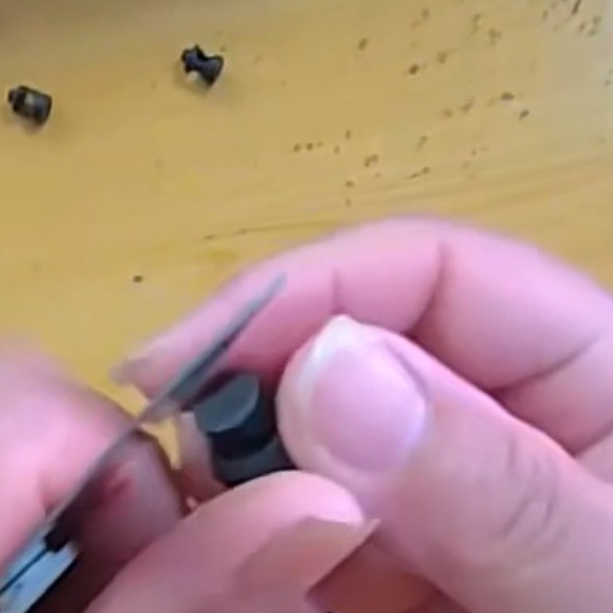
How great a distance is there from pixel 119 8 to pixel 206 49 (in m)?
0.030

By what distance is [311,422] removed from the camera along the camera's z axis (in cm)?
10.5

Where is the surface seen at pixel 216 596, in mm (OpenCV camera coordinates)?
(-10, 31, 98)

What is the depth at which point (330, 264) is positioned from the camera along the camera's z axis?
0.117 meters

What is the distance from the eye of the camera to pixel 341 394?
0.346 feet

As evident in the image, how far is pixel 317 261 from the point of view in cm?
11.7

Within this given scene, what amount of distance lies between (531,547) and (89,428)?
53 millimetres

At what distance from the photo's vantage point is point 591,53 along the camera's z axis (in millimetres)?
322

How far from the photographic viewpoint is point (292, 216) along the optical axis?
31.2 cm

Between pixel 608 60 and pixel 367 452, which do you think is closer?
pixel 367 452

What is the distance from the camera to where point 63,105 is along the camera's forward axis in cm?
30.8

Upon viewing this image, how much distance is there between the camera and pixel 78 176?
30.7 cm

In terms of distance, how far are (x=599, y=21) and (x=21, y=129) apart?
0.604ft

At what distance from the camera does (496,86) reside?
319 millimetres

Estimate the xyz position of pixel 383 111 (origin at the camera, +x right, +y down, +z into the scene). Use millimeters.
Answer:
(24, -59, 315)

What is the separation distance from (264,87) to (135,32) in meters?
0.043

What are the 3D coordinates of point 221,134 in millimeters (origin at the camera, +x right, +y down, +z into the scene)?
(-27, -53, 312)

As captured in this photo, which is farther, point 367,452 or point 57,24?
point 57,24

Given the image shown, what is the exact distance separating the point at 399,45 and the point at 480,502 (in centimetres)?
23.5

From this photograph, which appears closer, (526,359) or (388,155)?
(526,359)

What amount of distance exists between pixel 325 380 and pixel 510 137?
23.1 centimetres
